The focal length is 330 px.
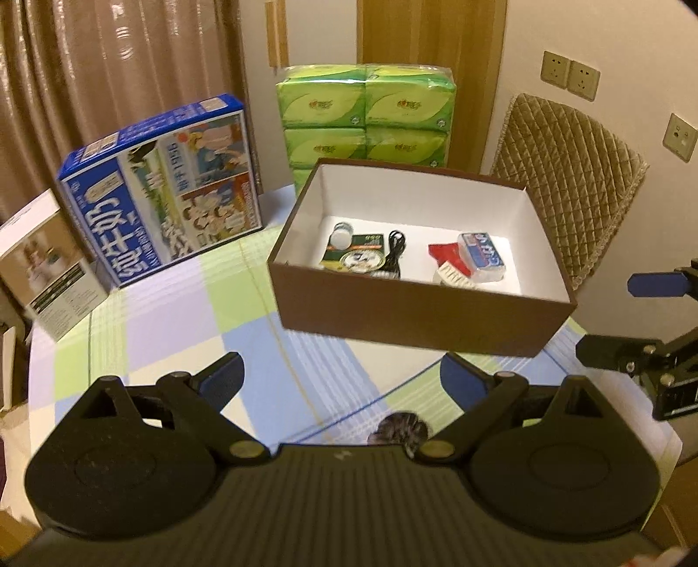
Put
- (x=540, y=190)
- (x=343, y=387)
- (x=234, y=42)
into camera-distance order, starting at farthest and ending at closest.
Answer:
(x=234, y=42), (x=540, y=190), (x=343, y=387)

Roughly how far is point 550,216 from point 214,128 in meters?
0.850

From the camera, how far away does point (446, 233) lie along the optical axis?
0.552 metres

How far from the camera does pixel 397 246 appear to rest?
1.662 ft

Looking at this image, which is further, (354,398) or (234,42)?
(234,42)

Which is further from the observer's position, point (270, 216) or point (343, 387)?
point (270, 216)

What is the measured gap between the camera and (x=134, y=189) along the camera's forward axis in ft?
1.249

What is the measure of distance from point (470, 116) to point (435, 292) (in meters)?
0.766

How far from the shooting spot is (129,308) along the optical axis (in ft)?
1.442

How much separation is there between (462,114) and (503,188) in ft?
1.543

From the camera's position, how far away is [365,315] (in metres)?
0.367

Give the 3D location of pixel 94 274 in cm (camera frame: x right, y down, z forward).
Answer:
(-40.1, -0.5, 41.4)

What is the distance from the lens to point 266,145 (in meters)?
1.242

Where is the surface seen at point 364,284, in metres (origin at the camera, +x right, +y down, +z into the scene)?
(0.022, 0.007, 0.327)

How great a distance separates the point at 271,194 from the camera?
646mm

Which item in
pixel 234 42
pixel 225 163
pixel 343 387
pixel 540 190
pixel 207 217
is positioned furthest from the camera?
pixel 234 42

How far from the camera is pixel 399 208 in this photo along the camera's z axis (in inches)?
21.41

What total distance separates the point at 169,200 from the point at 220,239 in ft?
0.403

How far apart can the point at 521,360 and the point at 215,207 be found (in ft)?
1.663

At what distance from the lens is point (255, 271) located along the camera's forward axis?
1.626 ft

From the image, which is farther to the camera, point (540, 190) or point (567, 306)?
point (540, 190)

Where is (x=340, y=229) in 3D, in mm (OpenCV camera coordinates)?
(-4, -77, 512)

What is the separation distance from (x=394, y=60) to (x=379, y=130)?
0.261m
